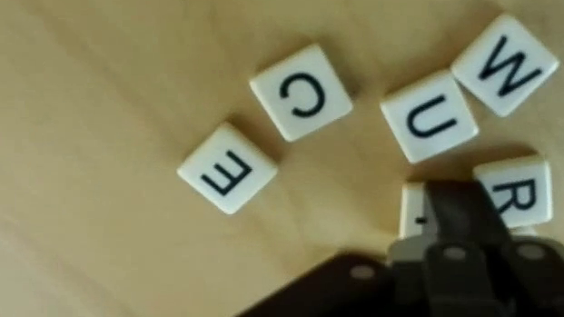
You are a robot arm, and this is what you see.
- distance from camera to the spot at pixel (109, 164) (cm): 17.2
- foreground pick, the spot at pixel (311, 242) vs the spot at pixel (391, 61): spot at pixel (391, 61)
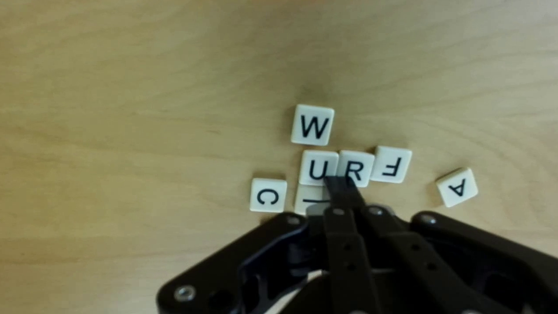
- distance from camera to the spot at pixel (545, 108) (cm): 16.4
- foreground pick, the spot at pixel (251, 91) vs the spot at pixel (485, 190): spot at pixel (251, 91)
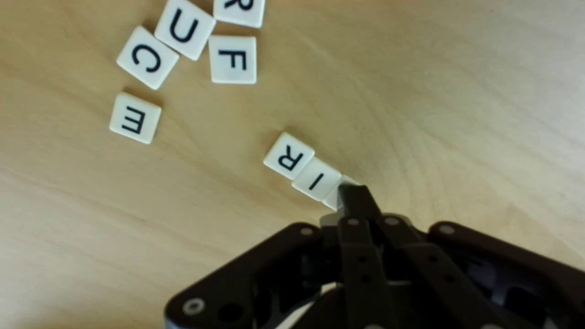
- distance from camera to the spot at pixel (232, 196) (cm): 17.3
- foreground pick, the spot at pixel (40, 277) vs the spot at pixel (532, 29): spot at pixel (532, 29)
